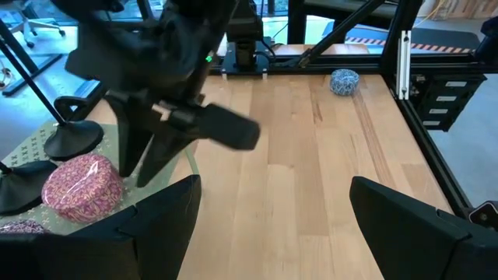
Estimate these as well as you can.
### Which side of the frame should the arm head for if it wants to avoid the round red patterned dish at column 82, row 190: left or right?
right

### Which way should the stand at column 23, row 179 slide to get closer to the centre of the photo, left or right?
right

